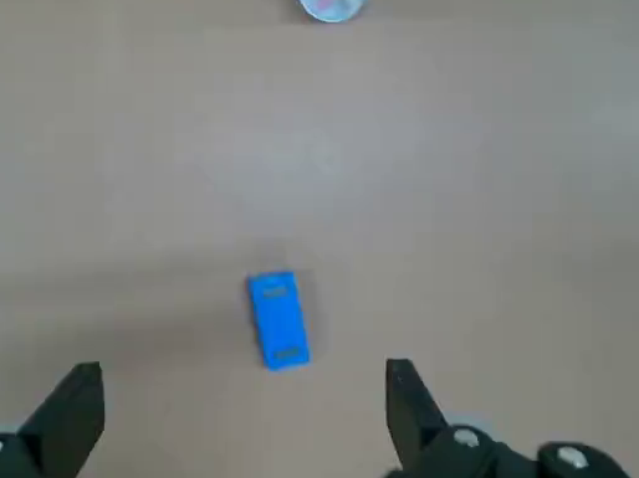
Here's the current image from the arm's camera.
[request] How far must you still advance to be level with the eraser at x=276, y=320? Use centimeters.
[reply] 39 centimeters
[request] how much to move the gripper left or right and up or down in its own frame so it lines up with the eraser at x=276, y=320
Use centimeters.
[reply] right: 1 centimeter / down: 14 centimeters
